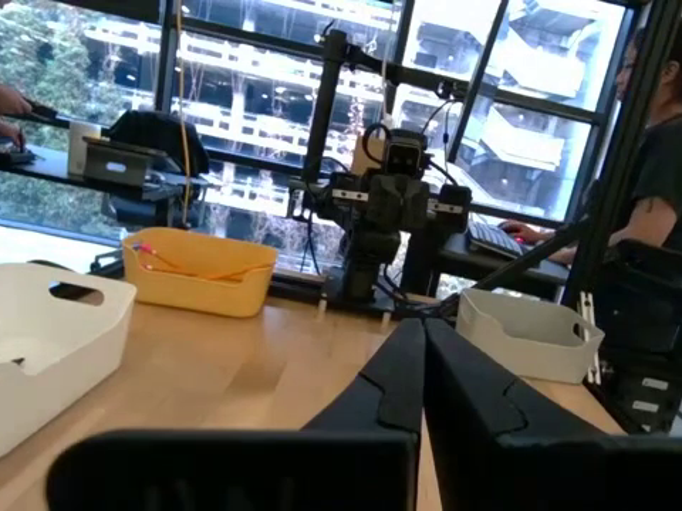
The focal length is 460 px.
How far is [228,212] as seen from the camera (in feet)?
10.812

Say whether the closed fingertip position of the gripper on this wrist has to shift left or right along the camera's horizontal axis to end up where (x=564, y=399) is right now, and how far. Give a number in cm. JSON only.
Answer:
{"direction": "right", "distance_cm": 28.0}

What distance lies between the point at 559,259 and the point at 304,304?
0.525m

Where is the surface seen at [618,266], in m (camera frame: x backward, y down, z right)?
(-0.777, 0.019, 0.496)

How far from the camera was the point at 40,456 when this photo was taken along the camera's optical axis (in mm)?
355

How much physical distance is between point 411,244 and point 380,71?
452 millimetres

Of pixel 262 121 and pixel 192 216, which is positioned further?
pixel 262 121

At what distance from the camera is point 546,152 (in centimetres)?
307.7

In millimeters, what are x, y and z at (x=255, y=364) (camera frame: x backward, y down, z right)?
(-541, 126, -98)

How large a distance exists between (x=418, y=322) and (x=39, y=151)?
8.614ft

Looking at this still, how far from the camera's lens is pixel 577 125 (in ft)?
9.933

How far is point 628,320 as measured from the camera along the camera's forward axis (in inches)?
31.20

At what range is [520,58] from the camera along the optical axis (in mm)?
2996

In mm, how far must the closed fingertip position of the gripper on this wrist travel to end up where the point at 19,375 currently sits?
342

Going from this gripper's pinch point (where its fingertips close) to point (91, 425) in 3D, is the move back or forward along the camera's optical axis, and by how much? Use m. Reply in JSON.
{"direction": "forward", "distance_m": 0.288}

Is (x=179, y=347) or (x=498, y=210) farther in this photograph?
(x=498, y=210)

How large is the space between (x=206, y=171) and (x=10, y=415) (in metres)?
2.557

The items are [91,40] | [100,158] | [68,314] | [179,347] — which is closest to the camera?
[68,314]

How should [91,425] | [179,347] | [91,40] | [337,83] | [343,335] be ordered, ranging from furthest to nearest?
[91,40]
[337,83]
[343,335]
[179,347]
[91,425]

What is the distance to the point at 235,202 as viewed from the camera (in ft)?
10.749

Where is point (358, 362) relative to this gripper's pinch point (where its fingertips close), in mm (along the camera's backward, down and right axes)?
(-481, 117, 4)

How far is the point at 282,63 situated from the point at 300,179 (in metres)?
2.144

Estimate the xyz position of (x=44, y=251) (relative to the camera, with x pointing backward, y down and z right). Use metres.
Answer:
(-3.125, -0.022, -1.900)

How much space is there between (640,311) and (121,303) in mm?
821

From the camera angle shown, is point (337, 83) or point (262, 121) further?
point (262, 121)

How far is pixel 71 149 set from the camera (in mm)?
1965

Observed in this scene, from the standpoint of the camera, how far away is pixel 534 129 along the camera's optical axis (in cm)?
305.3
